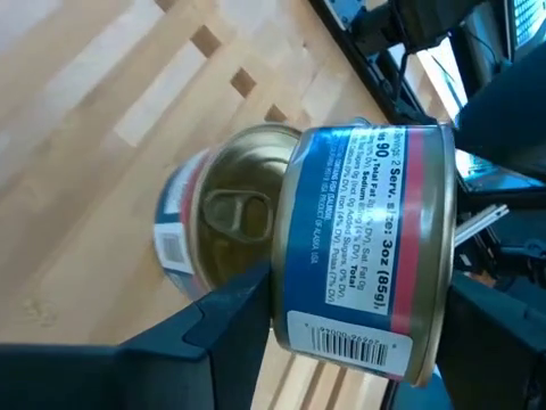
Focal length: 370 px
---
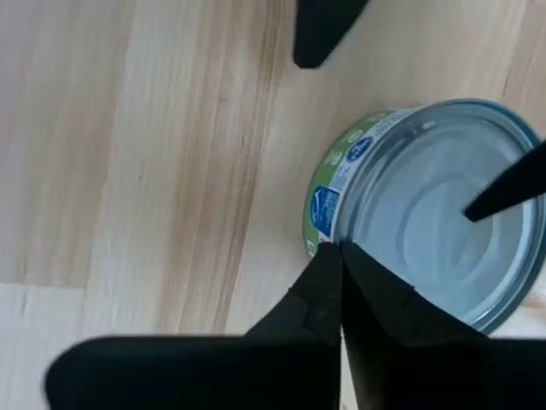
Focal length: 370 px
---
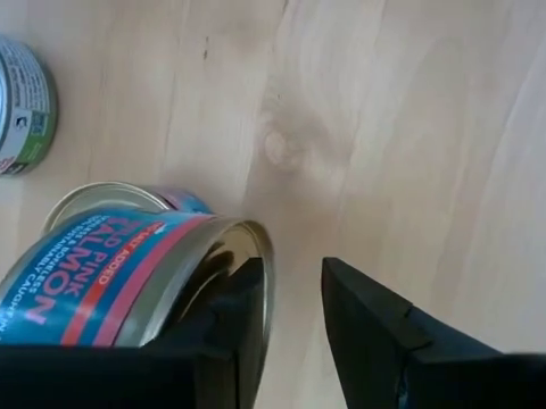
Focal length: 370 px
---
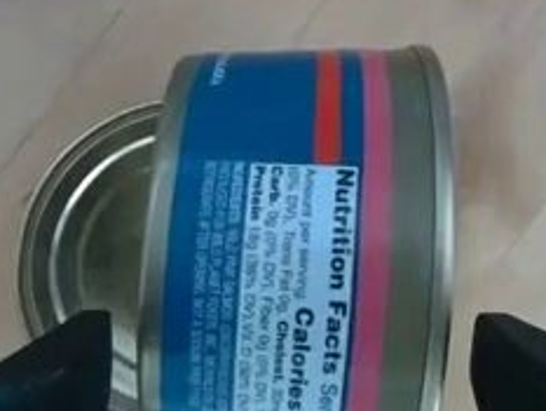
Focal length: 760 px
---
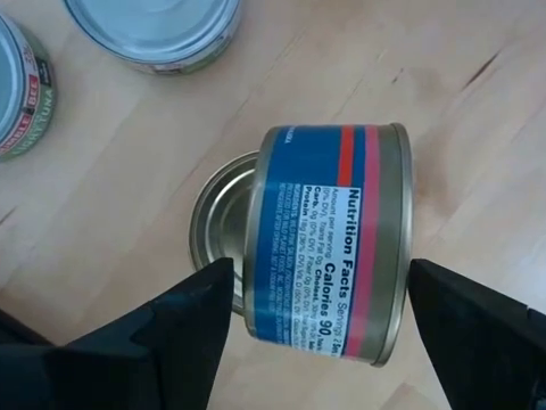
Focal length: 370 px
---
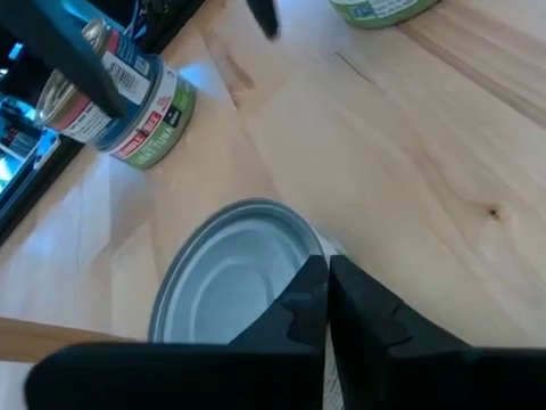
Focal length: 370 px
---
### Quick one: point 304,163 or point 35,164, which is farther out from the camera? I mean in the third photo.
Depth comparison of point 35,164 and point 304,163: the farther is point 35,164.

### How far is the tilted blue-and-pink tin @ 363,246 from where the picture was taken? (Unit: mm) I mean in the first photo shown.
Along the camera's viewing axis, the tilted blue-and-pink tin @ 363,246 is 83mm out.

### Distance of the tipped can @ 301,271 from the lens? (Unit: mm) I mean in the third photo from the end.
In camera coordinates, the tipped can @ 301,271 has a depth of 107mm.

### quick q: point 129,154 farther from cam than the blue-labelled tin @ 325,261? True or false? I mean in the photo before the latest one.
True.

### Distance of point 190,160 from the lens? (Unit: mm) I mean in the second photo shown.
Point 190,160 is at a depth of 111mm.

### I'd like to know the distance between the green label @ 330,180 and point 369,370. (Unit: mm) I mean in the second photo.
The distance from the green label @ 330,180 to point 369,370 is 57mm.

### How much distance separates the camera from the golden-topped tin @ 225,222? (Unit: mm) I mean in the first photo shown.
The camera sees the golden-topped tin @ 225,222 at a depth of 142mm.

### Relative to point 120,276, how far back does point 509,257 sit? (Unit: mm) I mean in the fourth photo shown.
Point 509,257 sits deeper in the scene than point 120,276, by 72mm.

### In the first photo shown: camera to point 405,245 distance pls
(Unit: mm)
The camera sees point 405,245 at a depth of 80mm.

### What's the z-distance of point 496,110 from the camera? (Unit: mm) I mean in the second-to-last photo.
Measured from the camera, point 496,110 is 213mm away.

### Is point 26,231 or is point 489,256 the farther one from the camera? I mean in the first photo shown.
As for point 26,231 and point 489,256, the farther away is point 489,256.

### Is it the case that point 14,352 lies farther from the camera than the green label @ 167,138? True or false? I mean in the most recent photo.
False.

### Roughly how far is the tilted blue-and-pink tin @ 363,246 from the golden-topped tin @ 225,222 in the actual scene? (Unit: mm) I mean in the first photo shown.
The estimated distance from the golden-topped tin @ 225,222 to the tilted blue-and-pink tin @ 363,246 is 70mm.

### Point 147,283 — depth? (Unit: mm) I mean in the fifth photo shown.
From where the picture was taken, point 147,283 is about 215mm away.

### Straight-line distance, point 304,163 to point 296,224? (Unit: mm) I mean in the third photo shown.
The actual distance between point 304,163 and point 296,224 is close to 28mm.

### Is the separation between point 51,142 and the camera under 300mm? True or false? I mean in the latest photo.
False.

